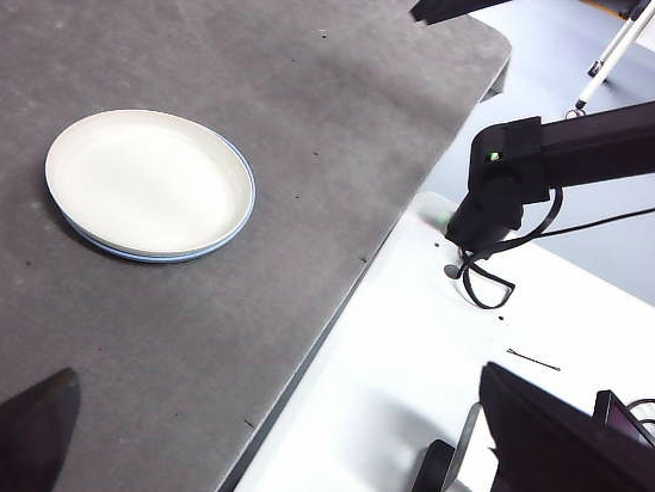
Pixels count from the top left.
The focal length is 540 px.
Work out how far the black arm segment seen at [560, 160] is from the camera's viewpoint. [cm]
50.5
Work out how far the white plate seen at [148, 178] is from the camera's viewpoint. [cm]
57.5
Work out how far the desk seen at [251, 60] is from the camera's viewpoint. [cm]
75.6
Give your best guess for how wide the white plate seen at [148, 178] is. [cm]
20.5
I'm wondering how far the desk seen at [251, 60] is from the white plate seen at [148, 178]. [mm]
279
